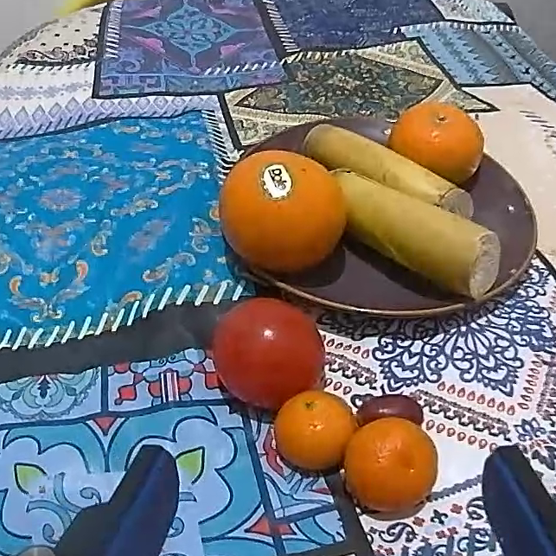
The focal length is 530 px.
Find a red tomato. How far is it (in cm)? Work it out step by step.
Location: (269, 349)
Opposite edges: (239, 303), (291, 396)
Size in pixels = √((291 - 239)² + (396 - 303)²) = 107 px
True size ≈ 4.6 cm
Depth = focal length · true size / size in pixels = 530 · 4.6 / 107 = 22.8 cm
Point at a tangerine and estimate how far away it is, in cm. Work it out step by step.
Location: (284, 213)
Opposite edges: (219, 211), (346, 211)
Size in pixels = 346 - 219 = 127 px
True size ≈ 6.4 cm
Depth = focal length · true size / size in pixels = 530 · 6.4 / 127 = 26.7 cm
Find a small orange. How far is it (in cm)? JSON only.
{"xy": [437, 135], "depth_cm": 32.2}
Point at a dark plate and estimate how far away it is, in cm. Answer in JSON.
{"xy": [355, 279], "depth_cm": 29.3}
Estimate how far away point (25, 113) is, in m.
0.420
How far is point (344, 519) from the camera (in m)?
0.202
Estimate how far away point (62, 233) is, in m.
0.306
